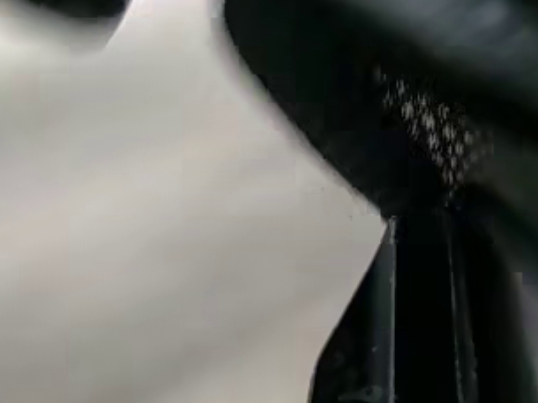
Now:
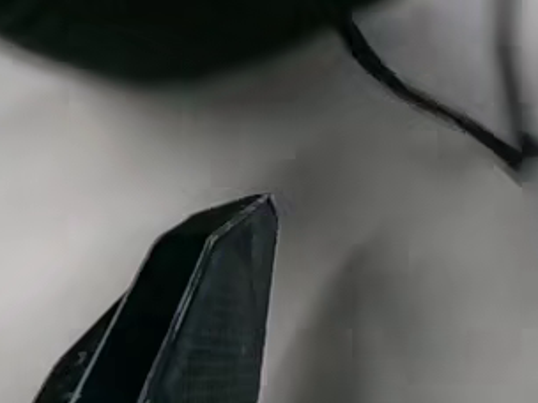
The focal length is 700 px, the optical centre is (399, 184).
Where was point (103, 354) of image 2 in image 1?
on the gripper
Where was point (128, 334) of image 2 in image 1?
on the gripper
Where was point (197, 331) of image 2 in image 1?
on the gripper
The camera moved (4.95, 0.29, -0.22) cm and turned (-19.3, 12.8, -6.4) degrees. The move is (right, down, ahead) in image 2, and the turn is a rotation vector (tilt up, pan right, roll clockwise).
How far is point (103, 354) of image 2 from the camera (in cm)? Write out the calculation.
Same point in image 1: it moves with the camera, so can't triangulate
Depth by eye: about 6.3 cm
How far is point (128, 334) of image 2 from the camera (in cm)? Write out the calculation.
Same point in image 1: it moves with the camera, so can't triangulate
Depth by eye: about 6.5 cm
